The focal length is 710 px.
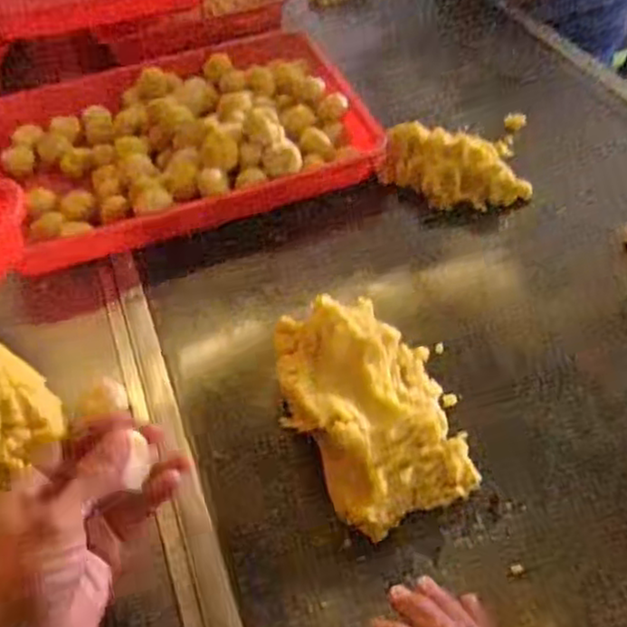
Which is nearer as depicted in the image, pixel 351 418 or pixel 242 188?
pixel 351 418

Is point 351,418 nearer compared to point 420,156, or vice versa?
point 351,418

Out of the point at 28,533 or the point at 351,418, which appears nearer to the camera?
the point at 28,533

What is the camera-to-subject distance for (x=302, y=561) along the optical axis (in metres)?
0.49

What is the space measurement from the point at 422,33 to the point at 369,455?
0.82 meters

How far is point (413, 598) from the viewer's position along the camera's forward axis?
42.3cm

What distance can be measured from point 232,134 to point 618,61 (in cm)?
84.6

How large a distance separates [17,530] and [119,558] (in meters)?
0.12

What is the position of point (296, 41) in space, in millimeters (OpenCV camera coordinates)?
(-23, -372, 969)

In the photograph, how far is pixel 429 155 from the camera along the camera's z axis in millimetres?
685

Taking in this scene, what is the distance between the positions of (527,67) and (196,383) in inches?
26.58

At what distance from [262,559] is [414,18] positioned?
893 millimetres

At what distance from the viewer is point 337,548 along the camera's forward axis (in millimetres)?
489

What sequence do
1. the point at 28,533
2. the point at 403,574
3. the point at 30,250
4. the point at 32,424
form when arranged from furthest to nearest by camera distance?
the point at 30,250 → the point at 32,424 → the point at 403,574 → the point at 28,533

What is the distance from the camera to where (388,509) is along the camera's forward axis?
48.0cm

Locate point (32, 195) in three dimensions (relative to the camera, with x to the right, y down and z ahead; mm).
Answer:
(-283, -118, 722)

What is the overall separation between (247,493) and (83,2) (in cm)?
81.4

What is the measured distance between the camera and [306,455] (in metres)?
0.55

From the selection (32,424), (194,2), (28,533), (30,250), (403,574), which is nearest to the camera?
(28,533)

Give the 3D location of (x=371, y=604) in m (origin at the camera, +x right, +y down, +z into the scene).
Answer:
(0.037, 0.188, 0.455)

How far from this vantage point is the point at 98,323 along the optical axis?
0.64 m

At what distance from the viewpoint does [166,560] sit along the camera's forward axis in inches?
19.31

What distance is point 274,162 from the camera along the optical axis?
687 mm
